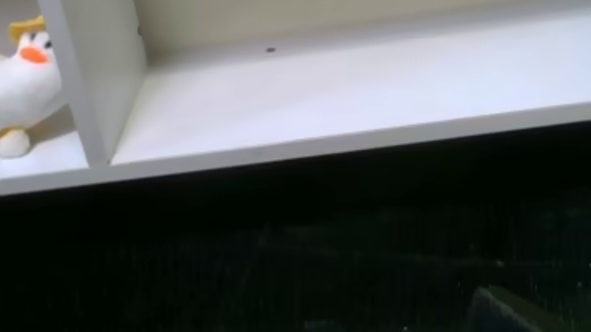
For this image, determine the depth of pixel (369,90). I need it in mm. about 367 mm
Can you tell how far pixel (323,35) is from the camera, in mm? about 472 mm
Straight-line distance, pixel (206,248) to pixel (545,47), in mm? about 291 mm
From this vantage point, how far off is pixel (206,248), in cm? about 38.3 cm
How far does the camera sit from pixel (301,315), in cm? about 33.0 cm
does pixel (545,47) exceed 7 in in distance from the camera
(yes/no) yes
